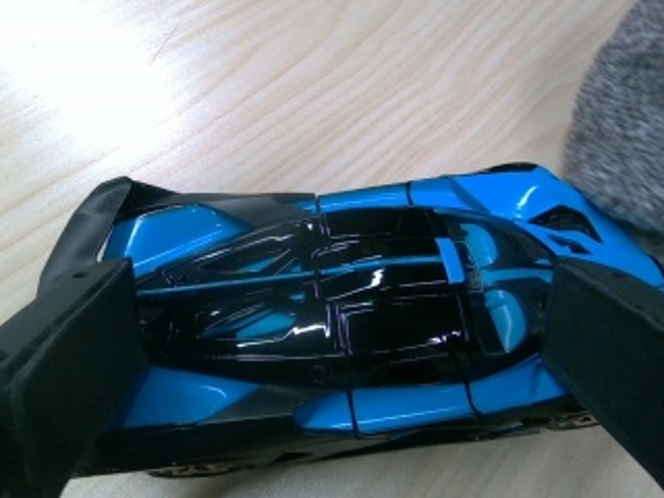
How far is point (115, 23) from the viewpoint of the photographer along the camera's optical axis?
20.0 centimetres

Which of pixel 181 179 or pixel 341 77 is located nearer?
pixel 181 179

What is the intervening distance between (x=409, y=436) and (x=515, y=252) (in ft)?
0.15

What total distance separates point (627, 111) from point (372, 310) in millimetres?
118

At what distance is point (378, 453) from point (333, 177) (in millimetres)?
89

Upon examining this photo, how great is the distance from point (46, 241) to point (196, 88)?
8.4 cm

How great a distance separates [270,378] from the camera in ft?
0.28

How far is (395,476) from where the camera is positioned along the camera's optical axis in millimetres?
109

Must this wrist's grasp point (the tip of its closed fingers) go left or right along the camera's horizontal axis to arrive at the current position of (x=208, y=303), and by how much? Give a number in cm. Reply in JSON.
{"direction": "left", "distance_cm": 2.5}

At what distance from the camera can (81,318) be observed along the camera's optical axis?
65 mm

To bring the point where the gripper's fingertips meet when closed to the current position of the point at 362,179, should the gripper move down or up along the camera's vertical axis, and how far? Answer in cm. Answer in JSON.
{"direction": "up", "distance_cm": 3.2}

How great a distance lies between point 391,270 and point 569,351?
35mm

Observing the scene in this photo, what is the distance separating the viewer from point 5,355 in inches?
2.16

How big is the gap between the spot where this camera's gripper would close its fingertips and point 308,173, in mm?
57

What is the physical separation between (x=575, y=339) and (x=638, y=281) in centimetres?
1.4

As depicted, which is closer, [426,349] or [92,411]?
[92,411]

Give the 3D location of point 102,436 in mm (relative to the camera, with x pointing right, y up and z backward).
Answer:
(-40, -33, -76)

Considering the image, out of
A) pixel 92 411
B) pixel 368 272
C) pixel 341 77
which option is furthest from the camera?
pixel 341 77

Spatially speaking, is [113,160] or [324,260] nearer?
[324,260]

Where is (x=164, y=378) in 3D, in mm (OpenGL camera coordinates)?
(-31, -24, -82)

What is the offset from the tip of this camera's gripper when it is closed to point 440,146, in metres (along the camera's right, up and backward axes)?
(0.039, 0.045, -0.054)

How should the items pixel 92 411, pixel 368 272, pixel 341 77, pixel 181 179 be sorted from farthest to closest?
pixel 341 77 > pixel 181 179 > pixel 368 272 > pixel 92 411

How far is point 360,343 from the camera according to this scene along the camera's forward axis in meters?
0.09

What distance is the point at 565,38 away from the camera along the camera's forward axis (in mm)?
207

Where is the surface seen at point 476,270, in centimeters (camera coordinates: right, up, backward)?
(3.0, -0.5, -9.7)

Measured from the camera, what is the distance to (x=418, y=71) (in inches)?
7.50

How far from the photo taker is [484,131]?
0.567 feet
